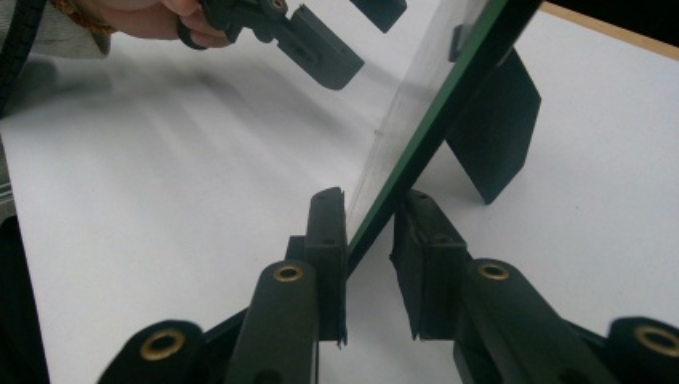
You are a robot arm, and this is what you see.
**Question:** Estimate the distance from the camera to the green-edged pane at [433, 104].
**Answer:** approx. 65 millimetres

**Question:** What's the distance from my viewpoint to the surface at [170, 368]?
**Answer:** approx. 51 millimetres

**Question:** What's the distance from my viewpoint to the surface at [20, 141]?
**Answer:** approx. 222 millimetres

**Question:** From where the camera is, is the surface at [391, 93] the more distant one compared to the surface at [636, 48]? Yes or no?
**Answer:** no

